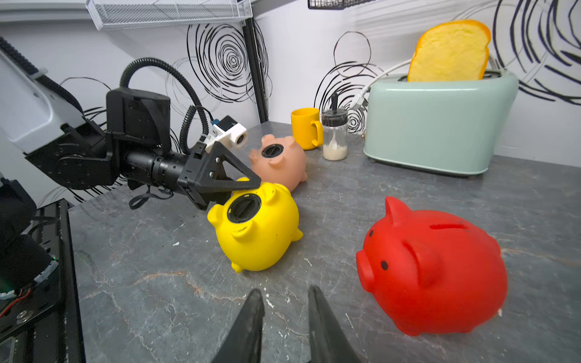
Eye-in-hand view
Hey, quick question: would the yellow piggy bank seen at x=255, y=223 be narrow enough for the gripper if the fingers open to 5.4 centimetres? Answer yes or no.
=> No.
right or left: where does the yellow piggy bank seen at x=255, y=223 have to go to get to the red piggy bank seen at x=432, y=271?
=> Right.
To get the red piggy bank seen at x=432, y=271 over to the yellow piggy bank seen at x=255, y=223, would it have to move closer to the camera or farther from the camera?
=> Farther.
